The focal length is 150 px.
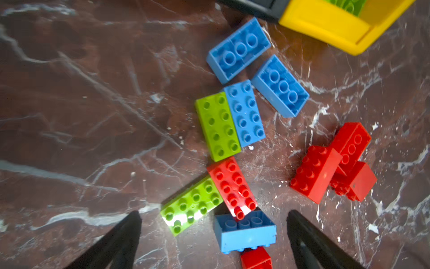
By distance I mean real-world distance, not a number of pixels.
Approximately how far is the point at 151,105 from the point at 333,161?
0.222m

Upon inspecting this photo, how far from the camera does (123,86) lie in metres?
0.153

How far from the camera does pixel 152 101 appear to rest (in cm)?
16.0

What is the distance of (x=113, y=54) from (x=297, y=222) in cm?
20.1

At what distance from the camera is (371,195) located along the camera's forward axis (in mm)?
247

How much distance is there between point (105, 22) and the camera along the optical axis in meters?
0.147

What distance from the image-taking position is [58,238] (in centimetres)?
14.5

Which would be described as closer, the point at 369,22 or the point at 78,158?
the point at 78,158

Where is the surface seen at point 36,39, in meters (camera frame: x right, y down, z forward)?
(-0.159, -0.079, 0.135)

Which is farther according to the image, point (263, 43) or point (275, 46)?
point (275, 46)

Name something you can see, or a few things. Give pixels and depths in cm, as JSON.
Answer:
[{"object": "lime green brick", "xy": [217, 127], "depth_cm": 15.9}, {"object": "red brick", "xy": [232, 186], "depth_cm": 16.7}]

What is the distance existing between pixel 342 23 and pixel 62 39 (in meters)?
0.286

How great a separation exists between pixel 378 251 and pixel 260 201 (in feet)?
0.811

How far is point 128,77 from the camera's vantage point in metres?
0.154

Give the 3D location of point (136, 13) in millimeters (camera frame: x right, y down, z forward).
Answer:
(-79, -114, 153)

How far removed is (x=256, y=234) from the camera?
0.163 metres

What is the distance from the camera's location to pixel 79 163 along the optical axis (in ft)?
0.482

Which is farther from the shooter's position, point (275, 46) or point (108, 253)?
point (275, 46)
